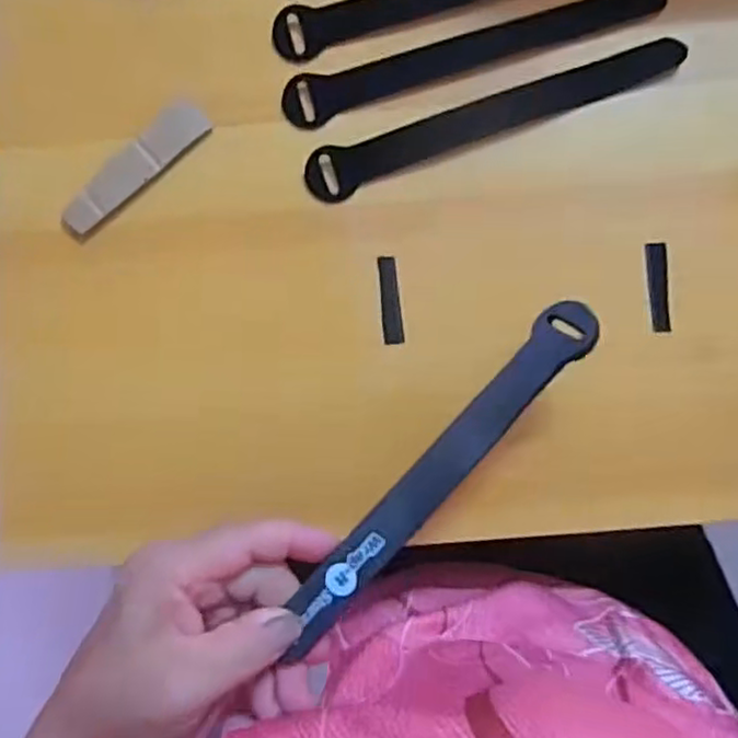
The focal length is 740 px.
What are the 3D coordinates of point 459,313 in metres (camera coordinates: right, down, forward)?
(0.069, -0.042, 0.565)

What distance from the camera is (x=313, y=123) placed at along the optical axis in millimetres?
380

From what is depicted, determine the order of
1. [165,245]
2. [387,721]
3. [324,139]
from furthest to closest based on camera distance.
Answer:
1. [165,245]
2. [324,139]
3. [387,721]

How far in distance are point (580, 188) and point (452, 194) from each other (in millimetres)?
91

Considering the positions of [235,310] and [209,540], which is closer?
[209,540]

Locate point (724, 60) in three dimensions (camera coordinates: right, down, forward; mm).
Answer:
(225, -195, 468)

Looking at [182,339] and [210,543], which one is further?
[182,339]

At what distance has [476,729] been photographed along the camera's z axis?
0.790 feet

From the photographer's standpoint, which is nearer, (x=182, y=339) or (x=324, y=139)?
(x=324, y=139)

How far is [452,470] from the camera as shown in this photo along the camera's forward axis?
32.4 cm

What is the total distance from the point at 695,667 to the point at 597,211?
11.91 inches

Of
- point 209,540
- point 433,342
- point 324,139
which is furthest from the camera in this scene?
point 433,342

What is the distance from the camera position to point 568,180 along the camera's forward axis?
52.8 cm

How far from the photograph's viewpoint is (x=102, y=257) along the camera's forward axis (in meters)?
0.438

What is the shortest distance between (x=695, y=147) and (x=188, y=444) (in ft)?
1.294

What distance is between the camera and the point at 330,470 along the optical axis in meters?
0.569

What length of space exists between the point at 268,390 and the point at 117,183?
207 millimetres

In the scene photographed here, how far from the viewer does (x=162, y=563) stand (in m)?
0.288

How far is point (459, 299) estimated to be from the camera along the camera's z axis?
563mm

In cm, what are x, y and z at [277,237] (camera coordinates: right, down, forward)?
(-6.4, -9.2, 51.8)

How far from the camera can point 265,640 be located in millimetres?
299

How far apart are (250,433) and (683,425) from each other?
0.309 meters

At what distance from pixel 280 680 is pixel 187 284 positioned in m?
0.269
